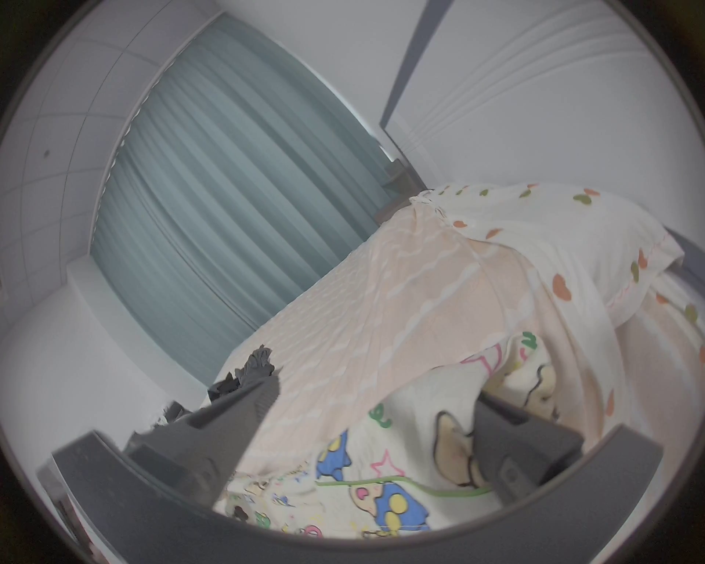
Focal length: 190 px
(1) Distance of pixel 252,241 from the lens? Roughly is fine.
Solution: Somewhere near 1.31 m.
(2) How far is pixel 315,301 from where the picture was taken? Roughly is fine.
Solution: It's 0.87 m away.
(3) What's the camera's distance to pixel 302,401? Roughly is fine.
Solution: It's 0.37 m away.
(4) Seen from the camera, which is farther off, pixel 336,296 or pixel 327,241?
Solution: Pixel 327,241 is farther.
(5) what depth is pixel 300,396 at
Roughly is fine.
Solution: Around 0.39 m.
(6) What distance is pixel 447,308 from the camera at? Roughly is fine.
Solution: The depth is 0.18 m.
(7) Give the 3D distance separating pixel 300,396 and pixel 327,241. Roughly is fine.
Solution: Just about 1.10 m.
